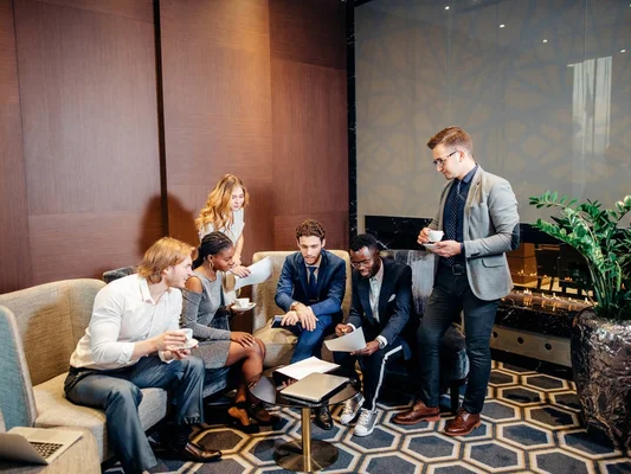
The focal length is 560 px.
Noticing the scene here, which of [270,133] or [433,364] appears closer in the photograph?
[433,364]

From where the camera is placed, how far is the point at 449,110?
15.5 ft

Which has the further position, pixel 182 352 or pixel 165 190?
pixel 165 190

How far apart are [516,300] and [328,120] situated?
7.45 ft

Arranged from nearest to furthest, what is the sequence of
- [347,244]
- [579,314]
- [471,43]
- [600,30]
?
1. [579,314]
2. [600,30]
3. [471,43]
4. [347,244]

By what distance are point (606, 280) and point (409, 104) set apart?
2.53 m

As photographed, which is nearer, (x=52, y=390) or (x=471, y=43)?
(x=52, y=390)

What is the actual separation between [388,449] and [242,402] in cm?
86

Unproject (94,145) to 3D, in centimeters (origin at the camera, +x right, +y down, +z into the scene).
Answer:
(-147, -61, 373)

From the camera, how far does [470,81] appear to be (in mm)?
4583

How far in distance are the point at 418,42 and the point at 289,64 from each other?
44.7 inches

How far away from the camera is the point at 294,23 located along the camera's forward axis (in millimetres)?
4822

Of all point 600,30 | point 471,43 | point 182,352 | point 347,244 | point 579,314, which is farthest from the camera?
point 347,244

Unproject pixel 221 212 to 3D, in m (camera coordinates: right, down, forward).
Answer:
(-0.65, -0.17, 3.93)

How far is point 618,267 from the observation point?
296cm

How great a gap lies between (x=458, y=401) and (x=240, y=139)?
8.25 ft

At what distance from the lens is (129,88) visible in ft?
12.8

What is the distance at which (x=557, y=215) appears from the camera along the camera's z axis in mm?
4087

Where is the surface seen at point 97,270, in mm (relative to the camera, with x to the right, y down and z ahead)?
(-1474, 228, 3797)

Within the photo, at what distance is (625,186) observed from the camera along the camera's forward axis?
12.6 ft

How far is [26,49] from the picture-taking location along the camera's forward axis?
339 cm

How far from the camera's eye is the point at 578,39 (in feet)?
13.0

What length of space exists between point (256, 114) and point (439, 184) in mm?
1653
